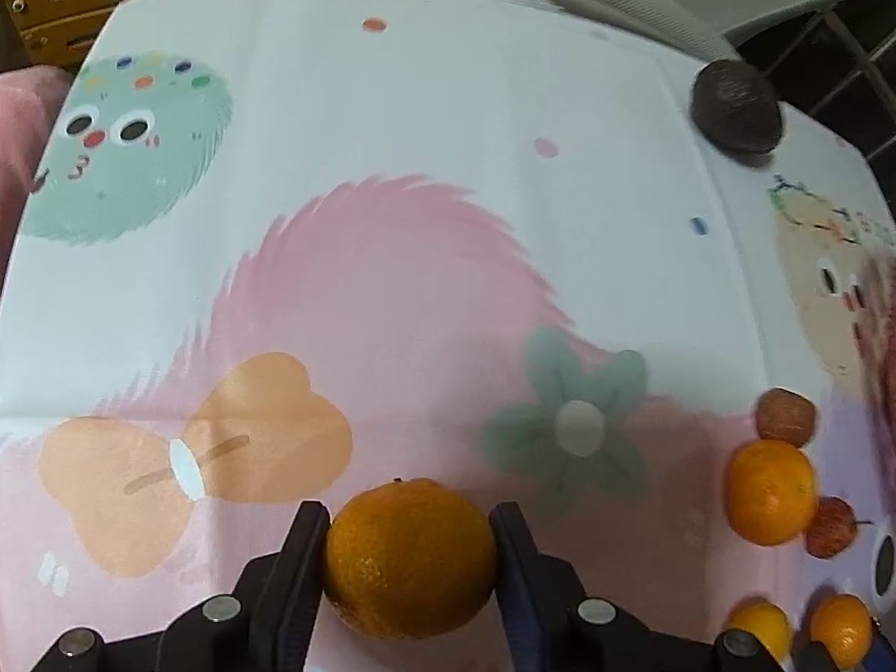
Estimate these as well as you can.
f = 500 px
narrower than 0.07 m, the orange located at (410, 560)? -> Yes.
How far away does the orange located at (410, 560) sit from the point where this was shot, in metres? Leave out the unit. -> 0.090
